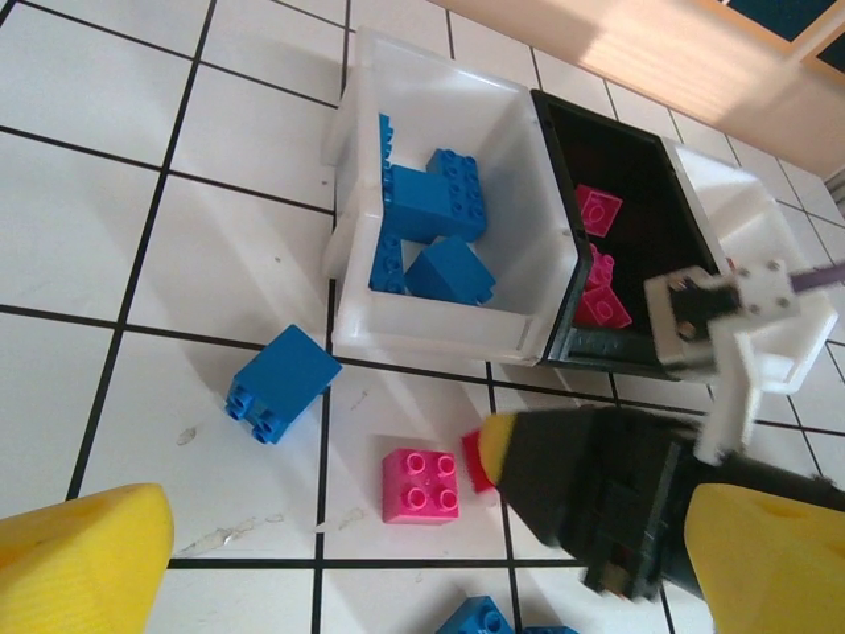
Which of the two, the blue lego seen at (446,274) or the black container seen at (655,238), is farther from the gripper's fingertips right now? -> black container
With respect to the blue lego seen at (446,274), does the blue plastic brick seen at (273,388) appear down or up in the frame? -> down
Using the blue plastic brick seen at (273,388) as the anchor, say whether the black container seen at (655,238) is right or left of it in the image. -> right
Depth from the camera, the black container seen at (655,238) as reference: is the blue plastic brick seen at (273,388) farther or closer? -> closer
